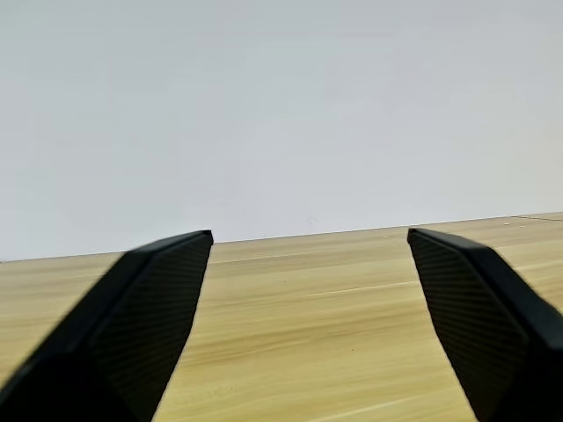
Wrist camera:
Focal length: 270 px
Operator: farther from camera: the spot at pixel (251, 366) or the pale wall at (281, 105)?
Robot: pale wall at (281, 105)
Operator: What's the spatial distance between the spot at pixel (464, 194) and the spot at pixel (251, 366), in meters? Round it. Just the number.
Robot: 0.67
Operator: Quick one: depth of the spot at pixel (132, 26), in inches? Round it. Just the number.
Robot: 19
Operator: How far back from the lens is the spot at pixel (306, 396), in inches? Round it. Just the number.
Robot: 8
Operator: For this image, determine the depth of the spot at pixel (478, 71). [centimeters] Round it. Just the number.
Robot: 60
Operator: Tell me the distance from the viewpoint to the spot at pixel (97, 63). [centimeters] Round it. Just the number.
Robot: 50
